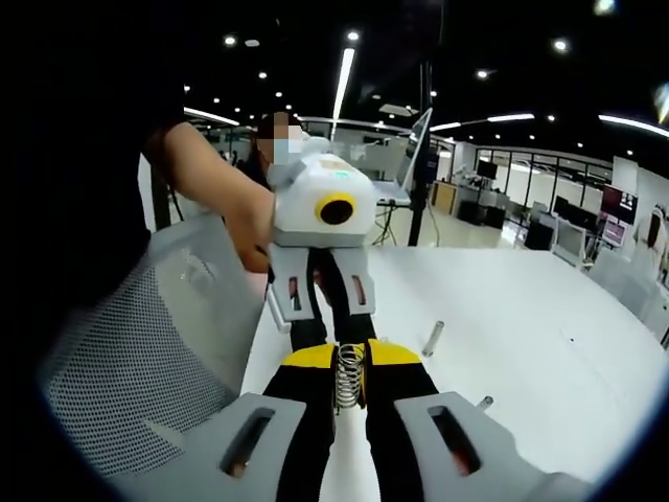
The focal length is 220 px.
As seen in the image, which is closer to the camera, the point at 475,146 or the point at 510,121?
the point at 510,121

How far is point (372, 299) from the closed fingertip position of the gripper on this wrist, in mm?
49

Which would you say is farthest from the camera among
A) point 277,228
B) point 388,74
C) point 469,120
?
point 469,120

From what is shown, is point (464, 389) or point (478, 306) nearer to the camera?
point (464, 389)

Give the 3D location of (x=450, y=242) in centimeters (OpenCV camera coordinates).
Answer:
(169.7, -8.1, 326.5)

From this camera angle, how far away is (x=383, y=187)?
2.211 ft

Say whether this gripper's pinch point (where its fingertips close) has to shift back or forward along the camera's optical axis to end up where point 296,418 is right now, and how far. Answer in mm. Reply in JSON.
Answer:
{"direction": "back", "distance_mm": 77}

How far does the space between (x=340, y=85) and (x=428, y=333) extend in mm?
5086

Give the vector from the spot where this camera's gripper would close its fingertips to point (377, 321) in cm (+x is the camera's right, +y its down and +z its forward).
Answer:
(5.0, 5.6, 20.8)

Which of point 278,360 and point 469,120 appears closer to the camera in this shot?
point 278,360

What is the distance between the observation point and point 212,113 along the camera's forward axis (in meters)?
4.262

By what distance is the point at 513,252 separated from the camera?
0.710 meters

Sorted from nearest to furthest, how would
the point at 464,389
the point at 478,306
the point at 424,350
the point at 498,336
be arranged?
the point at 464,389 < the point at 424,350 < the point at 498,336 < the point at 478,306

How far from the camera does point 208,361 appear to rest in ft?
0.623

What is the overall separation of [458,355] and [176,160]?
48.4 cm

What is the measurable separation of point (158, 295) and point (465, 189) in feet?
18.217

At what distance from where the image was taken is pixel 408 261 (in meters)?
0.553

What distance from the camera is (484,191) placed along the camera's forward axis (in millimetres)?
4481

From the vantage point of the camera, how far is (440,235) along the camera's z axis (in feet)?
11.551

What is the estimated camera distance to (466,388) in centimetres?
20.6

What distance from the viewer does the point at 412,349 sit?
0.914 ft

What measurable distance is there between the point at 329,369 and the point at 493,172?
550.6cm

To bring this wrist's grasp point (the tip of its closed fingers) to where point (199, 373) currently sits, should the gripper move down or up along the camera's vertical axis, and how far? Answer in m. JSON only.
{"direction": "down", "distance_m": 0.072}

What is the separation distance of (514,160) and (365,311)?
663.6 centimetres

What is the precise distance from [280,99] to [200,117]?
2250 millimetres

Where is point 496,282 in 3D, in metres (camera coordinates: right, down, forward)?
(0.392, 0.092, 0.469)

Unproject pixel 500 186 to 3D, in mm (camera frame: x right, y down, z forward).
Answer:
(4323, -1671, 4865)
